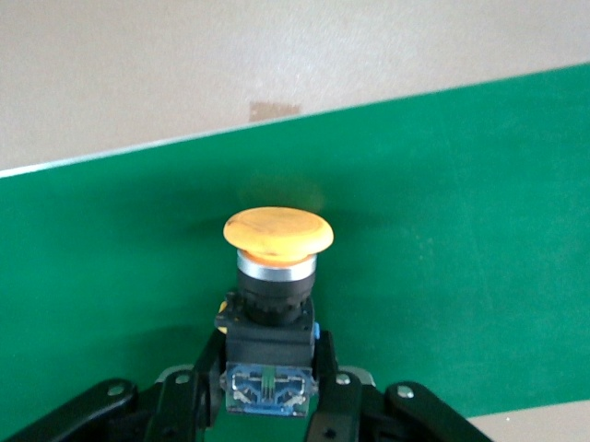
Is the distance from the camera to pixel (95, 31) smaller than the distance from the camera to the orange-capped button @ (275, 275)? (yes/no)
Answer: No
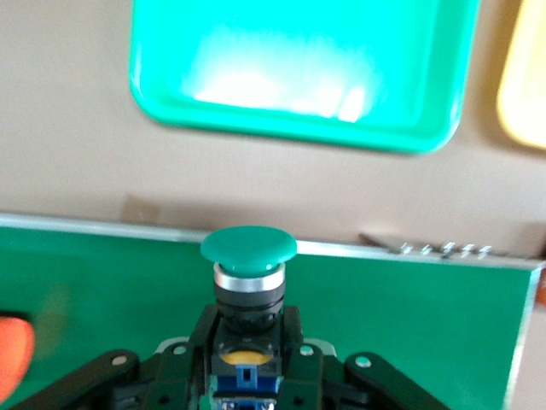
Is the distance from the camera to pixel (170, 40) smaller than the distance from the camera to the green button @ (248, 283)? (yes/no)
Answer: No
